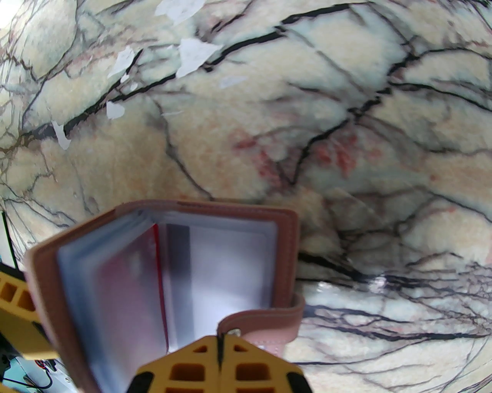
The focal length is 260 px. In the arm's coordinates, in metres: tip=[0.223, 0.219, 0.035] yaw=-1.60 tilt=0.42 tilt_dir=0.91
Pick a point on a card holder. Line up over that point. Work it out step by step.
Card holder: pixel (270, 325)
Where the gripper would land: (232, 318)
Error right in the image ≈ 0.015 m
Error up in the image ≈ -0.007 m
Image right, in the arm's axes = (cos(yaw), sin(yaw)) = (cos(-1.60), sin(-1.60)) = (-0.029, -1.000)
Image up, in the arm's axes = (-sin(yaw), cos(yaw)) = (1.000, -0.029)
Move = error right · image right + error up · image up = 0.015 · (-0.029, -1.000) + (-0.007) · (1.000, -0.029) = (-0.007, -0.015) m
Target = tip + move = (0.223, 0.219) + (-0.007, -0.015) = (0.216, 0.204) m
Distance to move = √((-0.007)² + (-0.015)²) = 0.017 m
Lined up before moving (within 0.02 m)? 0.017 < 0.02, so yes
